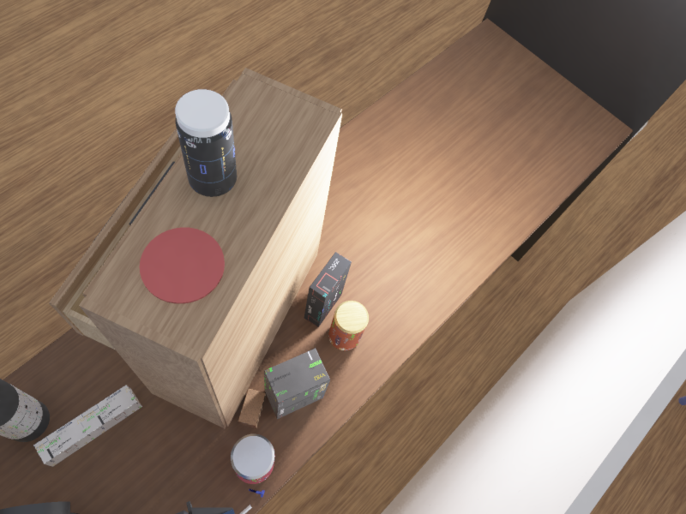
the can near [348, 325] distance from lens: 110.9 centimetres
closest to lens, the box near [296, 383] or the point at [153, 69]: The box near [296, 383]
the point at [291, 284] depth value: 111.3 centimetres
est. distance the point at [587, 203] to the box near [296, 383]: 184.3 centimetres
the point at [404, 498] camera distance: 169.9 centimetres
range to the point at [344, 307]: 112.3 centimetres
